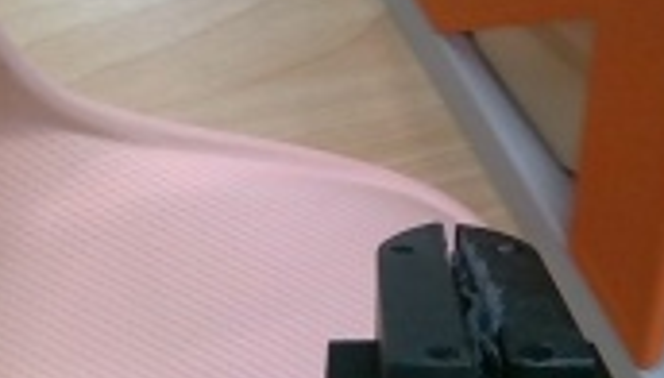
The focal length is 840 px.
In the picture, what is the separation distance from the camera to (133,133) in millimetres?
200

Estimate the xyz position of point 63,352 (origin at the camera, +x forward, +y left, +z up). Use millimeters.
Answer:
(174, 56, -34)

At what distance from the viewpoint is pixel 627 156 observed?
0.188m

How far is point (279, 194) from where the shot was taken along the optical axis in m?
0.208

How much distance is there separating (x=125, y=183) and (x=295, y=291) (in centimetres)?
4.6

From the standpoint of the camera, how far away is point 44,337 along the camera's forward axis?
17.5cm

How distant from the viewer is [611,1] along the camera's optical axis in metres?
0.183

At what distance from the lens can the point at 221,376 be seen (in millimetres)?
180

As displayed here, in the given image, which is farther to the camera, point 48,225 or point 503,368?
point 48,225

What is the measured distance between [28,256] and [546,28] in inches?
5.36

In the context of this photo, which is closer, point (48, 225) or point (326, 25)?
point (48, 225)

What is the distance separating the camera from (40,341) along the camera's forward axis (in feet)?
0.571

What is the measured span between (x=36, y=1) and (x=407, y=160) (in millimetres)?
104

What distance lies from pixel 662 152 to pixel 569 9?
0.040 m

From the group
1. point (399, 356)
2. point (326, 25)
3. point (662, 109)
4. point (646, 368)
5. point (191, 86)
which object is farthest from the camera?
point (326, 25)

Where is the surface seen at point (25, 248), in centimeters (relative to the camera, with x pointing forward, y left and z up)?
(18.3, 6.6, -1.3)

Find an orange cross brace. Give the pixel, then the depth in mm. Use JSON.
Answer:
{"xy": [650, 55], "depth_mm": 177}

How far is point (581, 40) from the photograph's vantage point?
0.685 feet
